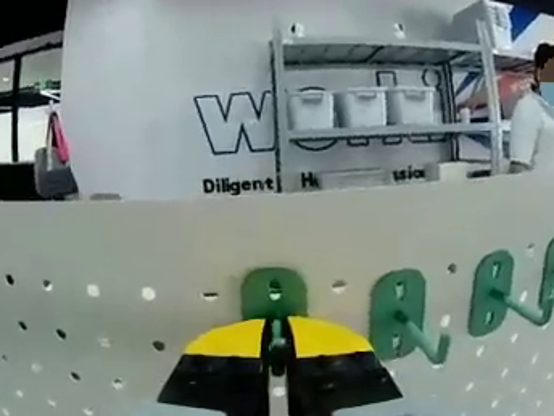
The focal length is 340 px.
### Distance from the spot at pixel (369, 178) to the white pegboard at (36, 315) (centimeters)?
202.4

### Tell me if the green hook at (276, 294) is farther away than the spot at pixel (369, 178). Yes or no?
No

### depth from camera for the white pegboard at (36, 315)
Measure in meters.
0.130

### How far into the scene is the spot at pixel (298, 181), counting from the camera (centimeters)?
252.6

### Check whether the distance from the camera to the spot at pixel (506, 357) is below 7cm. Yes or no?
No

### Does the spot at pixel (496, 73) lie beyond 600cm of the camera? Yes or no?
No

